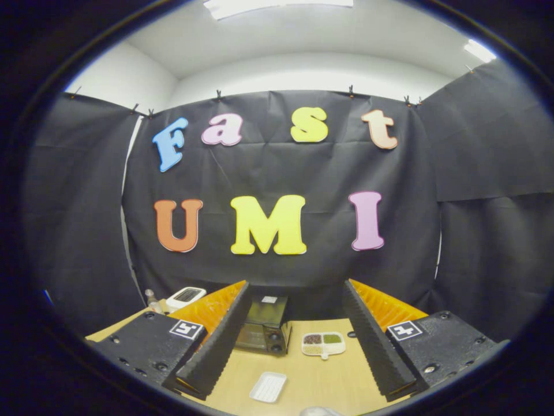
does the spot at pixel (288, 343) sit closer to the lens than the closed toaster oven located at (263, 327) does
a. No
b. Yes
a. No

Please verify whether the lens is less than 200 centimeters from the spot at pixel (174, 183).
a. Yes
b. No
a. Yes

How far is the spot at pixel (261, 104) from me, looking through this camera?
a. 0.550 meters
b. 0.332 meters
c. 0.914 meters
c. 0.914 meters

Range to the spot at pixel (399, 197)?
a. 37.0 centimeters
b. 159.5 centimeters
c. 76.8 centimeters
c. 76.8 centimeters

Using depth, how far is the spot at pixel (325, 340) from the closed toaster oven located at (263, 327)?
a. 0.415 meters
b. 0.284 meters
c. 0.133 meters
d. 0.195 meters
b. 0.284 meters

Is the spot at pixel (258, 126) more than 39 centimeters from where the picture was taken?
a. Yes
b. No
a. Yes

